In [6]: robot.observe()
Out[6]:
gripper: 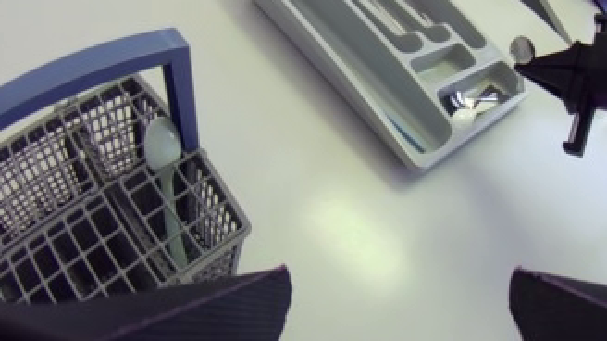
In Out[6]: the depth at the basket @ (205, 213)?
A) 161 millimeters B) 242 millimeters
B
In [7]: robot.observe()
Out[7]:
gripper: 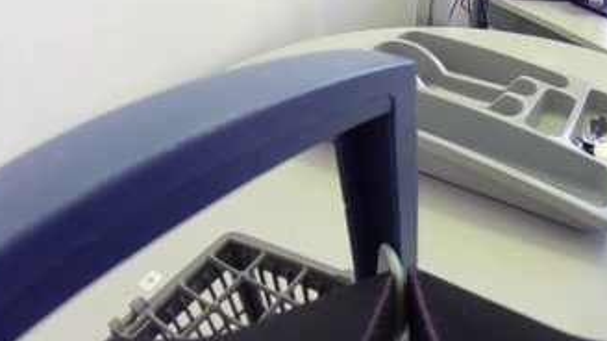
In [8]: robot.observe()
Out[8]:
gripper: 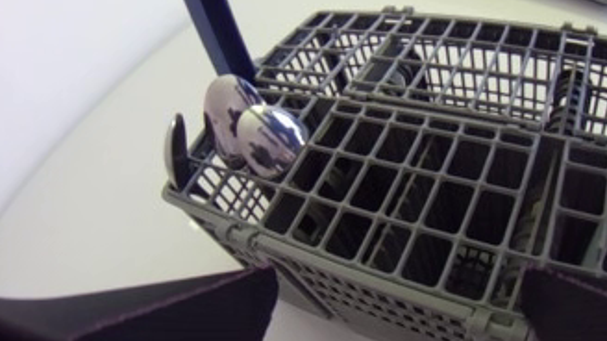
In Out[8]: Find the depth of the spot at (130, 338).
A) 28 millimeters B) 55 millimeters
B
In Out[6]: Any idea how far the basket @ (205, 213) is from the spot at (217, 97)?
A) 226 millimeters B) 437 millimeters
A
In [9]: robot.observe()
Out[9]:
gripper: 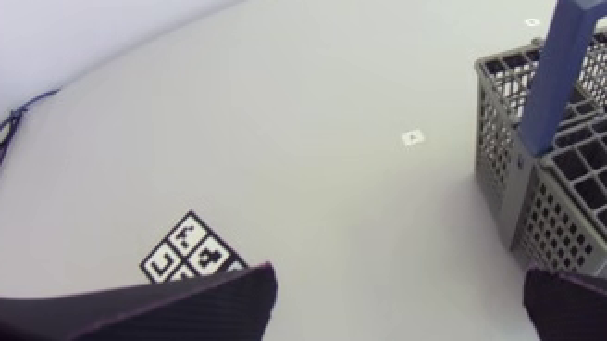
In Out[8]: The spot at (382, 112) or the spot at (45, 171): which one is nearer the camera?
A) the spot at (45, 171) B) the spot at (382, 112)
B
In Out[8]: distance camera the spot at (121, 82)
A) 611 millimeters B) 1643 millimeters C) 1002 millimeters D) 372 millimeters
A
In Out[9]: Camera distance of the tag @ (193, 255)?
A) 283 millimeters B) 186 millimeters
A
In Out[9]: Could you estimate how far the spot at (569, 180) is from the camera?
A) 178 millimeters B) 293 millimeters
A
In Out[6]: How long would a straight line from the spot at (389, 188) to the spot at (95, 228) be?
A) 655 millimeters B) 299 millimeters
B
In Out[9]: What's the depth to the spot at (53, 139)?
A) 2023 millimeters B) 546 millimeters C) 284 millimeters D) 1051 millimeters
B
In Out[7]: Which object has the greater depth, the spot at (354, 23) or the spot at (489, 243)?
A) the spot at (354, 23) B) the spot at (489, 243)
A
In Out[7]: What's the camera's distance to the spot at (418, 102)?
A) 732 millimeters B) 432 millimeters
B
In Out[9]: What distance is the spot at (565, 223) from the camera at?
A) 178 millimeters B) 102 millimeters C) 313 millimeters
A
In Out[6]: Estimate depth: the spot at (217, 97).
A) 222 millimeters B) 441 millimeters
B
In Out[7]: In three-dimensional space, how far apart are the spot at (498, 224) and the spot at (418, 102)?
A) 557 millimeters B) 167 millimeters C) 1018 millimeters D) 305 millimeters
B
